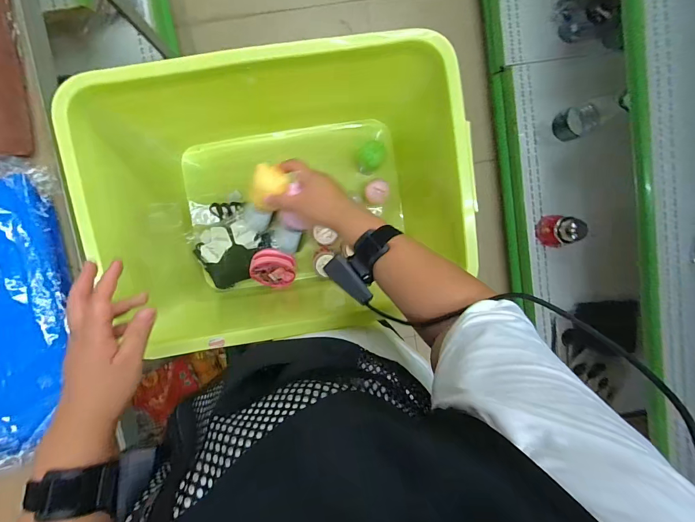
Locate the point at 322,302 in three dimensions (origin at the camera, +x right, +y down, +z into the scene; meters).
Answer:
(-0.054, 0.089, 0.740)

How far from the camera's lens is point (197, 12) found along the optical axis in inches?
44.79

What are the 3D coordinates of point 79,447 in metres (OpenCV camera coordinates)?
(-0.233, 0.162, 0.301)

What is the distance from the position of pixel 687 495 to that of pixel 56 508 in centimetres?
42.1

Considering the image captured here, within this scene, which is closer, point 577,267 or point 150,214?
point 150,214

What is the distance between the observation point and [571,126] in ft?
3.018

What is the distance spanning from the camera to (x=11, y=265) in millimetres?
450

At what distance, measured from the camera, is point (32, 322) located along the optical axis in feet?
1.492

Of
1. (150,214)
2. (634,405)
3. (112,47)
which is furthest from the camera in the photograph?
(634,405)

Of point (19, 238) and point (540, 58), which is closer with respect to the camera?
point (19, 238)

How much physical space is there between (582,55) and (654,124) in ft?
1.294

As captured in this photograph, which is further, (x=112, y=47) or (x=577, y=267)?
(x=577, y=267)

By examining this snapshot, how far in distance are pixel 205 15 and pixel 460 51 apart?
84.2 centimetres

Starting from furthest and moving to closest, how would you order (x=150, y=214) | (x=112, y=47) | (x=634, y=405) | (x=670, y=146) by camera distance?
(x=634, y=405) → (x=112, y=47) → (x=670, y=146) → (x=150, y=214)

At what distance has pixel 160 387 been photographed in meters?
1.024

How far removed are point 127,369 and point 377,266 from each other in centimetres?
27.3

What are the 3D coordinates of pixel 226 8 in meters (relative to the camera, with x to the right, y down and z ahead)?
(-0.408, -0.852, 1.167)

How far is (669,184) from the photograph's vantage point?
710 mm

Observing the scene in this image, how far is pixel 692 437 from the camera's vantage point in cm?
84.9

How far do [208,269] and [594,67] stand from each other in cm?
114.1

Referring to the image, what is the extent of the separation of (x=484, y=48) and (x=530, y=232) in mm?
609

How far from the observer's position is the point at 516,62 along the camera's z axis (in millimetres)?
1020

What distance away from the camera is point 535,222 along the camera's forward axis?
108.3cm
